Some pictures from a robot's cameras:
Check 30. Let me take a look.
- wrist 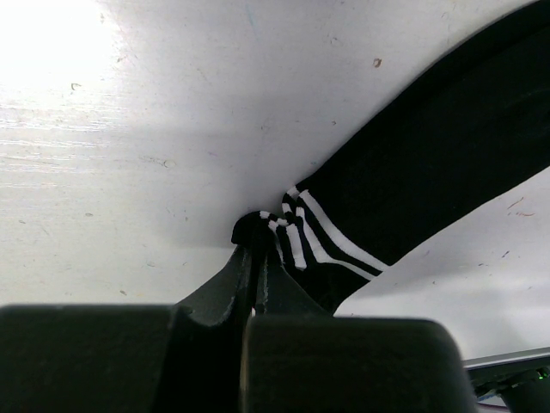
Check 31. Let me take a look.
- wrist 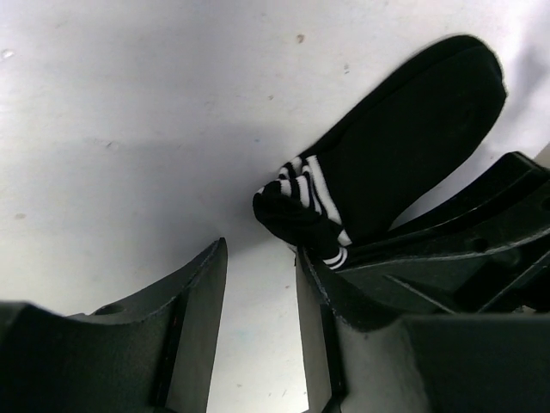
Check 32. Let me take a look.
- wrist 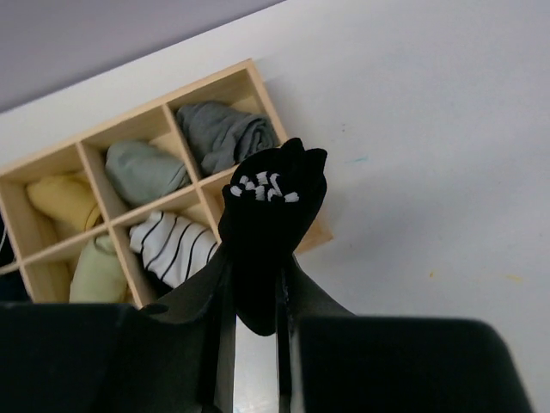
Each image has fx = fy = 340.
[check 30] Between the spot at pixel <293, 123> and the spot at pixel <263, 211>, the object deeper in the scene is the spot at pixel <263, 211>.
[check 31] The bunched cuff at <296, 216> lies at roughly 148 mm from the camera.
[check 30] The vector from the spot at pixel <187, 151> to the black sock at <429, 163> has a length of 96 mm.
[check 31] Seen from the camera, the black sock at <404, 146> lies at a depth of 170 mm.
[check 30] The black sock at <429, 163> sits 137 mm from the camera.
